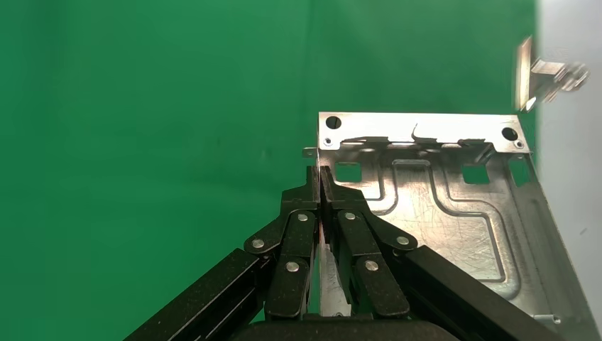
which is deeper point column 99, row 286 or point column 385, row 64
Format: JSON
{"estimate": "point column 385, row 64"}
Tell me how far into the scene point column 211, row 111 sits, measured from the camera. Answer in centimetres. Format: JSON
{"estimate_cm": 28.8}
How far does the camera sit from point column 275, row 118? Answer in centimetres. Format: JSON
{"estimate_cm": 29.0}
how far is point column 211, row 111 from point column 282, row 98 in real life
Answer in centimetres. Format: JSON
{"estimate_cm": 6.7}
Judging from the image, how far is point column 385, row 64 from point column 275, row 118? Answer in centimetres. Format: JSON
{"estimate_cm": 12.5}
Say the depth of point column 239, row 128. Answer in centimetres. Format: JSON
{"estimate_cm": 28.7}
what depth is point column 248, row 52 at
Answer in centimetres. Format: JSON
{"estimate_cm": 29.5}
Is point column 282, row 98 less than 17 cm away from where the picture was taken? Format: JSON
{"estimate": false}
